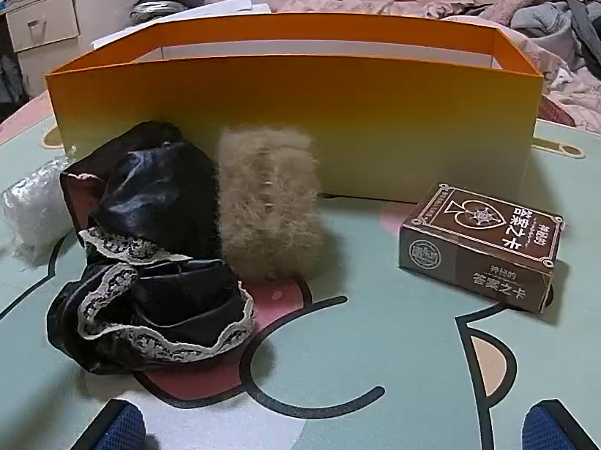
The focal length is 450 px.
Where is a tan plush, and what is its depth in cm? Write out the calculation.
Location: (270, 224)
Edge pixels: (219, 207), (316, 199)
Apparent size = sqrt((316 - 219)**2 + (207 - 199)**2) = 97 px
Physical size ~ 3.3 cm
Distance from the camera = focal length * physical size / apparent size = 450 * 3.3 / 97 = 15.3 cm
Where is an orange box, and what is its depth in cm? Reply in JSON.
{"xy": [405, 105], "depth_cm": 17.4}
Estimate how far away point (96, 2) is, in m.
1.141
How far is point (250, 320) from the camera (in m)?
0.131
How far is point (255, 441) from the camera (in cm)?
11.5
